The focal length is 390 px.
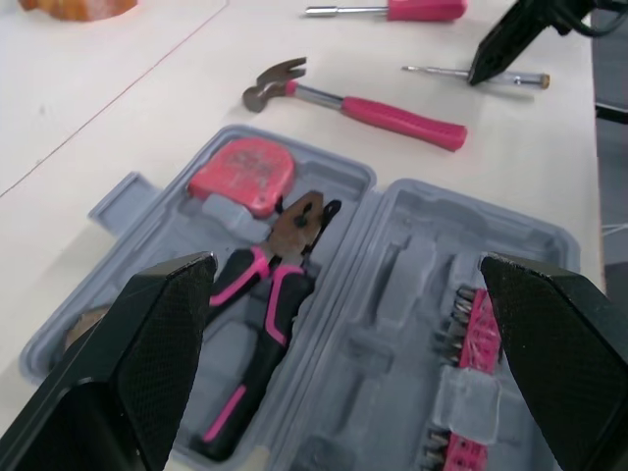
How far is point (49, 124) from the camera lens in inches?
11.96

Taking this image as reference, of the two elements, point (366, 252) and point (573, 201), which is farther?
point (573, 201)

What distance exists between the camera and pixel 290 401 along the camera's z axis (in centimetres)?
17.2

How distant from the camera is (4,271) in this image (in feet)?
0.721

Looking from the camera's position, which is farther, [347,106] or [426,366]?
[347,106]

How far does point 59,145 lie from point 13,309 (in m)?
0.140

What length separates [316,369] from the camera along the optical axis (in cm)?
18.0

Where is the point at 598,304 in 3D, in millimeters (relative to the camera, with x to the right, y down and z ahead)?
(50, 13, 67)

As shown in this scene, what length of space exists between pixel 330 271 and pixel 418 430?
88mm

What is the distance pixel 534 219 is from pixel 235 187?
188 mm

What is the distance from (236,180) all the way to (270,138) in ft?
0.146

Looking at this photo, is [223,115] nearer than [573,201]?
No

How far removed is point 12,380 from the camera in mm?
182

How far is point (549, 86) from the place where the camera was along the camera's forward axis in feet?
1.172

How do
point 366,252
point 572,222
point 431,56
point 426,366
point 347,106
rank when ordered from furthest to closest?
1. point 431,56
2. point 347,106
3. point 572,222
4. point 366,252
5. point 426,366

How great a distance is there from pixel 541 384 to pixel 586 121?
34.1 centimetres

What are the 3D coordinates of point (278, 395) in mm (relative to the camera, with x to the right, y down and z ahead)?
(-17, 74, 174)

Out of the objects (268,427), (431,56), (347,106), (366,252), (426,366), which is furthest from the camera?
(431,56)

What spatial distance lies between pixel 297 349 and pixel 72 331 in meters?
0.115

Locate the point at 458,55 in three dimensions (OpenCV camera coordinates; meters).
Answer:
(0.144, -0.179, 0.384)

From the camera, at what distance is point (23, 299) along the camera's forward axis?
20.9cm

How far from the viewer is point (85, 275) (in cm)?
22.0

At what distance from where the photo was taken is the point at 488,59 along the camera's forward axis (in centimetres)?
33.1
